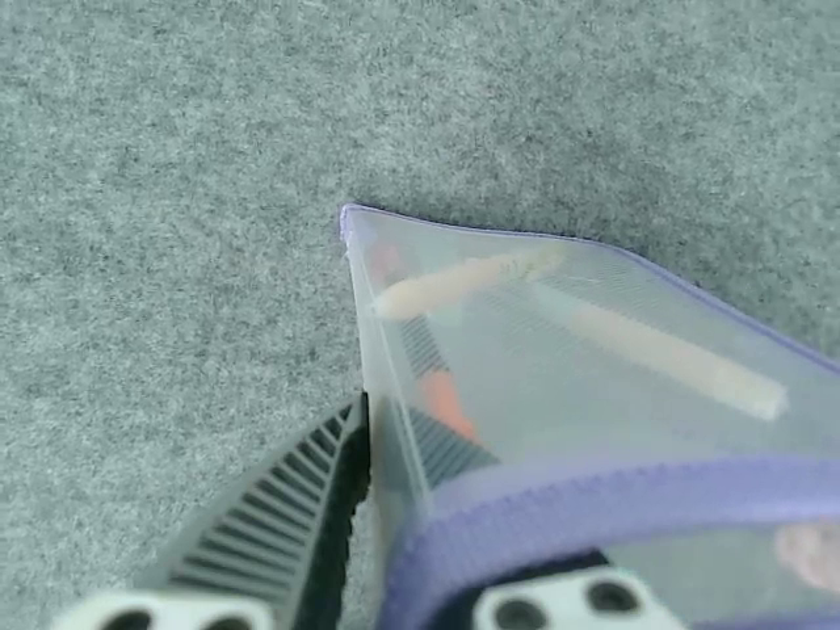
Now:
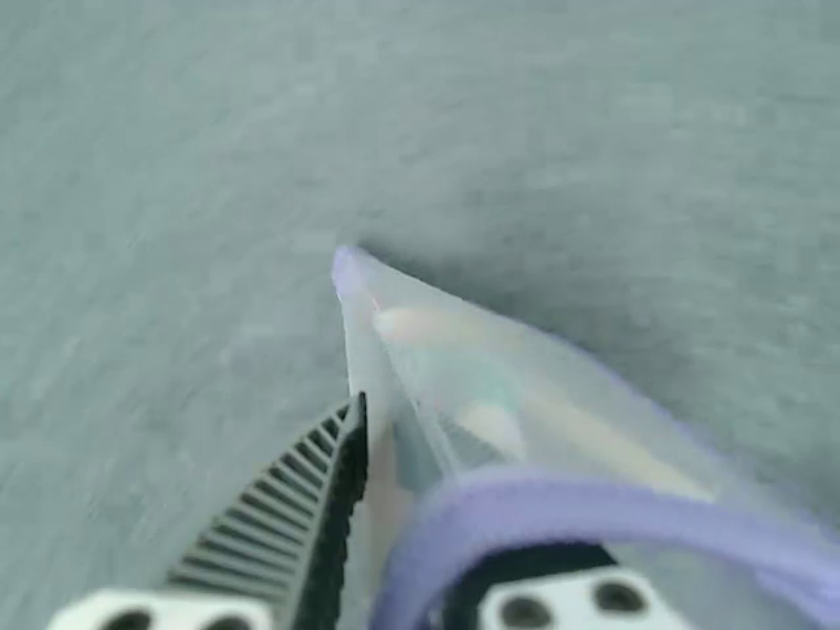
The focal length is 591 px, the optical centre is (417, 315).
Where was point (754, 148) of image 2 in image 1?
out of view
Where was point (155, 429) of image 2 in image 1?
[277, 213]
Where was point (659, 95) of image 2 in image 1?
out of view
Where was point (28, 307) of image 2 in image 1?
[169, 43]
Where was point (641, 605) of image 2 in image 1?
on the gripper
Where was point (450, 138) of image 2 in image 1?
out of view
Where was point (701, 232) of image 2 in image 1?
out of view
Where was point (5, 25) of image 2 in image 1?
out of view
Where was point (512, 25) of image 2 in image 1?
out of view
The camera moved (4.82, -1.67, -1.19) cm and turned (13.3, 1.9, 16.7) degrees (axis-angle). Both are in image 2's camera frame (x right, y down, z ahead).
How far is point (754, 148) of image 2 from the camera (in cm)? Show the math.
In image 1: out of view, so can't triangulate
Depth by eye ~ 35.9 cm
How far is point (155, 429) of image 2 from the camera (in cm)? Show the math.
In image 1: (277, 213)
Lens distortion: small
Corrected for the turn = (277, 213) rotated by (-13.3, -1.9, -16.7) degrees = (253, 397)
Disparity in x = 253 - 155 = 98 px
Pixels from centre = 253 - 417 = -164 px
Depth = (focal length * move right - pixels from centre * move ahead) / disparity = (591 * 4.82 - (-164) * (-1.19)) / 98 = (2848.62 - 195.16) / 98 = 2653.46 / 98 = 27.1 cm
